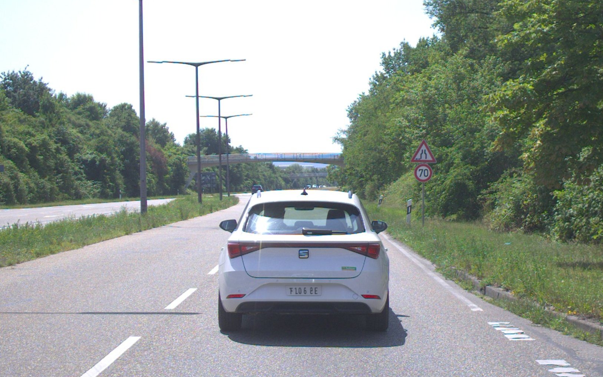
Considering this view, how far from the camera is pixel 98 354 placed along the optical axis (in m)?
11.4

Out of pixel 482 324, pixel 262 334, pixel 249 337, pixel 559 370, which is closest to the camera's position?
pixel 559 370

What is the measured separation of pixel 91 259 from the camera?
25.7m

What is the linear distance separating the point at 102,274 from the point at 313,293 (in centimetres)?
1062

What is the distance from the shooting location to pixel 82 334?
12.9 metres

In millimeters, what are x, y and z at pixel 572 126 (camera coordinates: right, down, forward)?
(4687, -1072, 21930)

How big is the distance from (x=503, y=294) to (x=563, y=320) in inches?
124

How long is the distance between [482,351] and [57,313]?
5.72 meters

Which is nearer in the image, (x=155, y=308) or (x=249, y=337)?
(x=249, y=337)

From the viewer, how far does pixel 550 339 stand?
12490mm

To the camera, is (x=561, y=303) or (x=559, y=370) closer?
(x=559, y=370)

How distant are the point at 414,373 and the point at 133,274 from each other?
1159cm

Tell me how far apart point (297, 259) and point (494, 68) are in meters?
42.3

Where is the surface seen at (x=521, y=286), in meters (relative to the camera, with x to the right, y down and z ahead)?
(2.89, 1.28, 16.64)

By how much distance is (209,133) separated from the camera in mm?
76827

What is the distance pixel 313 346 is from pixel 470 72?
4147 cm

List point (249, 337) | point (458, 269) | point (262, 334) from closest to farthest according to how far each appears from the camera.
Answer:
point (262, 334)
point (249, 337)
point (458, 269)

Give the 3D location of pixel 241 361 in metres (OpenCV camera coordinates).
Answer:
(-0.54, 1.53, 11.35)

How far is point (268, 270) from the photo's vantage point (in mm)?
11567

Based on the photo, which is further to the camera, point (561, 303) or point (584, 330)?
point (561, 303)

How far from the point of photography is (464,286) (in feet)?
63.3

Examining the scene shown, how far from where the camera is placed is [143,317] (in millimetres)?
14570

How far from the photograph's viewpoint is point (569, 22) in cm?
2058
